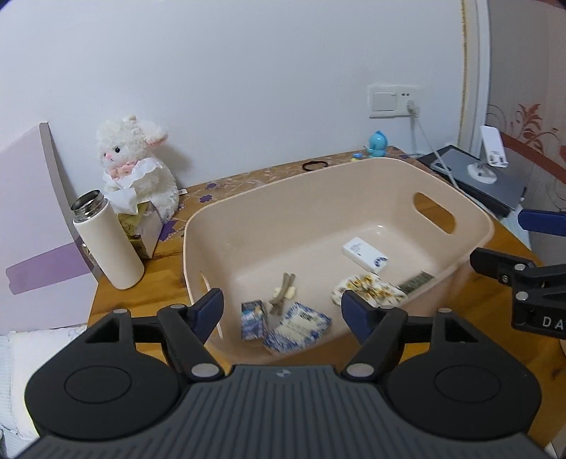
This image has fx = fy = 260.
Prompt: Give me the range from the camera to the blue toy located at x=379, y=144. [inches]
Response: 23.0in.

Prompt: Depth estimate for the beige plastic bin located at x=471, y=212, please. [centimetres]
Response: 24.5cm.

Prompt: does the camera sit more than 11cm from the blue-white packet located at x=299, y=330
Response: Yes.

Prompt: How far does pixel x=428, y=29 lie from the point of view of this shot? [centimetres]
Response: 49.4cm.

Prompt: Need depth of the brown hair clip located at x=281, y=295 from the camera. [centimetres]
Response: 32.1cm.

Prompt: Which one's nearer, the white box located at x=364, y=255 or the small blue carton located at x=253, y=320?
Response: The small blue carton.

